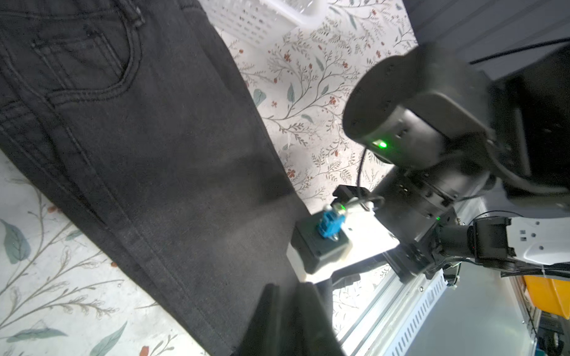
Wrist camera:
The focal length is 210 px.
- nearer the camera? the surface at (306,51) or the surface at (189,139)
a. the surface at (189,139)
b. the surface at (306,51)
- a
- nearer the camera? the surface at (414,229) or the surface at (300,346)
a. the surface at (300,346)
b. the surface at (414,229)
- a
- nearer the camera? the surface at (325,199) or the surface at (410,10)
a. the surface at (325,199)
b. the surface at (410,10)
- a
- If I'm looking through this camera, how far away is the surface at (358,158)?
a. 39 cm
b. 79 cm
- a
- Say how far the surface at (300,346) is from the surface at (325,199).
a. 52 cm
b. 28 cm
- b
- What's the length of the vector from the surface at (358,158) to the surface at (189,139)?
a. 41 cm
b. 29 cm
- b
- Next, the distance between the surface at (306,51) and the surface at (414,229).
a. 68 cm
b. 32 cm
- b
